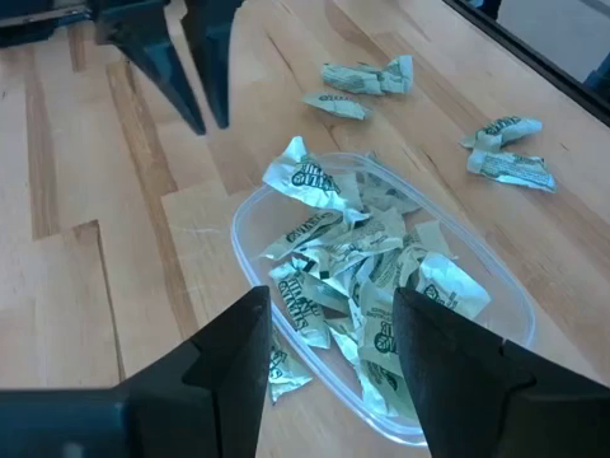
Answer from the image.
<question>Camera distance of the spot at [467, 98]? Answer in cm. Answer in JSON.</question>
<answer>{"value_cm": 32.8}</answer>
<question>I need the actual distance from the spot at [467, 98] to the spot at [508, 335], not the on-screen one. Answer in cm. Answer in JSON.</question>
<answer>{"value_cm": 19.5}</answer>
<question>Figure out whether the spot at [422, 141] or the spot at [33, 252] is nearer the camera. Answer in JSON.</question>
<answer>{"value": "spot at [33, 252]"}</answer>
